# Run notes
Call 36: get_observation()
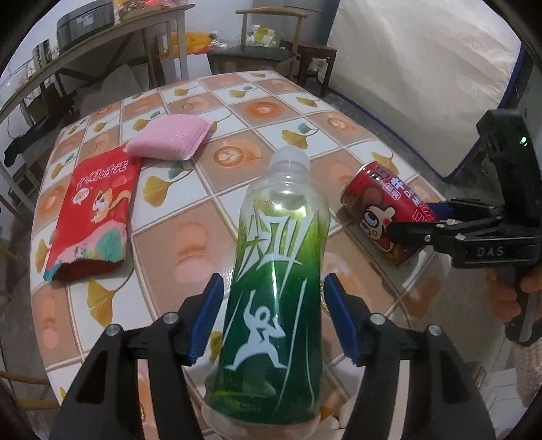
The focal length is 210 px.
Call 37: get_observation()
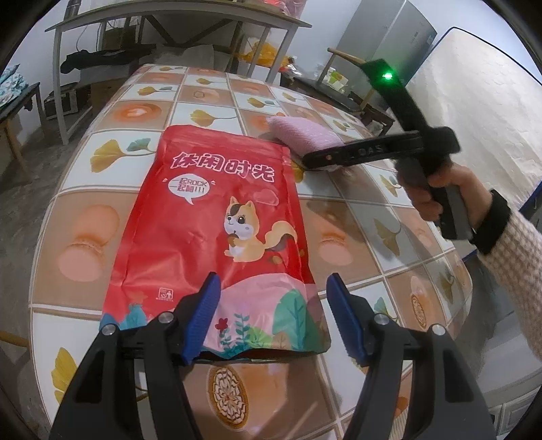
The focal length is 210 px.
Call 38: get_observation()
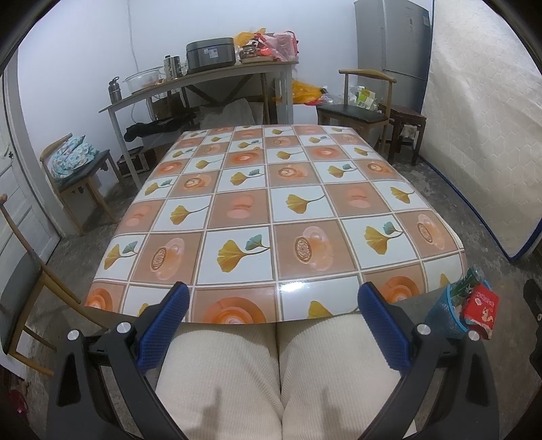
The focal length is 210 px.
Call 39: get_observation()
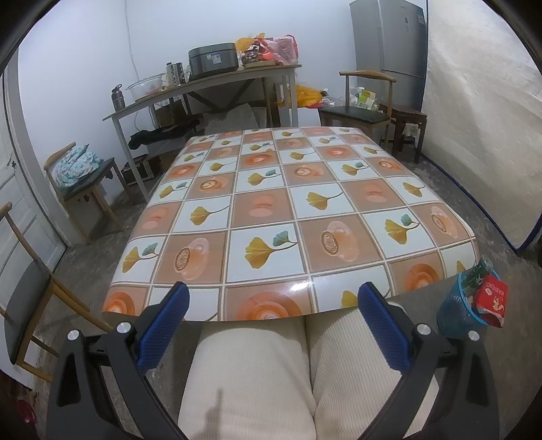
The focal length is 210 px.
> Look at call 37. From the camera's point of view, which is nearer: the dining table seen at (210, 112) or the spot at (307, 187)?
Going with the spot at (307, 187).
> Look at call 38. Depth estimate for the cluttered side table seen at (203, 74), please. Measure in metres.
I'd estimate 0.819 meters.
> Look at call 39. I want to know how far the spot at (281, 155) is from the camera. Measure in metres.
Its depth is about 0.502 meters.
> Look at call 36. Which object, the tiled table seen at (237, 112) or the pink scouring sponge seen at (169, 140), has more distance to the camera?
I'd go with the tiled table.
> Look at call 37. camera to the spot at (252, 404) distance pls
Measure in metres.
The camera is 0.087 meters from the spot at (252, 404).
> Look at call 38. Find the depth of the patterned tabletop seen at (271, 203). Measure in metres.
The patterned tabletop seen at (271, 203) sits about 0.343 meters away.
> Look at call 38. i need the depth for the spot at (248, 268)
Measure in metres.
0.252 meters, roughly.
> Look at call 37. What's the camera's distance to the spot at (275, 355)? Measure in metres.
Looks like 0.111 meters.
